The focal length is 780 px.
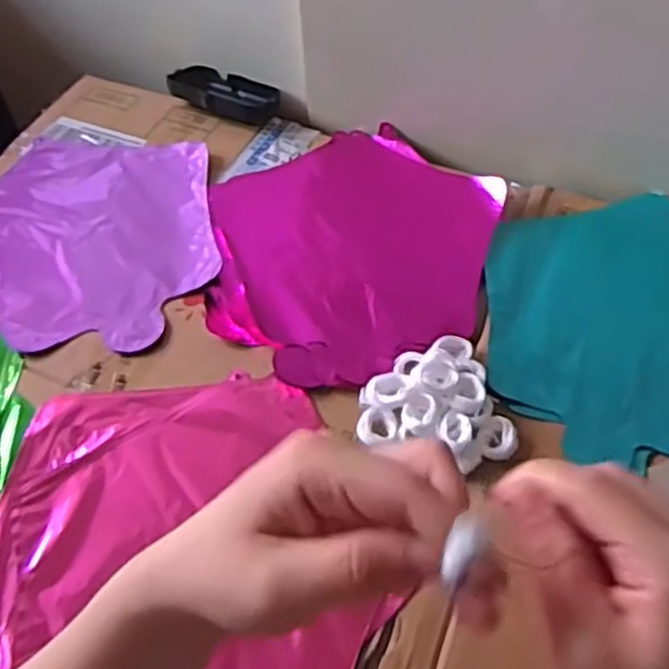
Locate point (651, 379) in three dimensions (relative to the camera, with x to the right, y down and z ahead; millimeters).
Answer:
(227, 32, 555)

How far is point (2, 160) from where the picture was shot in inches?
29.16

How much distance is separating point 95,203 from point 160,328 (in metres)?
0.176

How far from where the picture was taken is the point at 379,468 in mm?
254

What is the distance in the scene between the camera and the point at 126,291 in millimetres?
618

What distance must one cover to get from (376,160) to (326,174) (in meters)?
0.049

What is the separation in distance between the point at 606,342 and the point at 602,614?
1.157ft

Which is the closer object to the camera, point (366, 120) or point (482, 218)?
point (482, 218)

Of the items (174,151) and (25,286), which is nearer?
(25,286)

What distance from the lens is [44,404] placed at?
21.84 inches

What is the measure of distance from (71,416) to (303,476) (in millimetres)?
343

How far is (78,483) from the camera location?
52.2cm

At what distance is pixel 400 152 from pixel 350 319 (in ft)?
0.667

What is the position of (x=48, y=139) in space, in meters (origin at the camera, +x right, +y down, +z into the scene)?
(-0.276, -0.189, 0.742)

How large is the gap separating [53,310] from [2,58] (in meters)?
0.568

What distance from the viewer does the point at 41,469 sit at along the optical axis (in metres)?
0.529

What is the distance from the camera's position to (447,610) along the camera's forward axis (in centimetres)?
46.3

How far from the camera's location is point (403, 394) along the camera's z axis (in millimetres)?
531

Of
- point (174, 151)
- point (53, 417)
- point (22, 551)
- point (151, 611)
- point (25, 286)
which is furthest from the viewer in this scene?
point (174, 151)

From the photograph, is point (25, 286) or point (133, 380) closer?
point (133, 380)

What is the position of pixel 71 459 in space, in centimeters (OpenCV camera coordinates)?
(-17.5, 8.2, 53.4)

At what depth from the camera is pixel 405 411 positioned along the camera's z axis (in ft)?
1.726

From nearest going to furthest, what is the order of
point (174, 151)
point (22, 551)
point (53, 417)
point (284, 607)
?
point (284, 607)
point (22, 551)
point (53, 417)
point (174, 151)
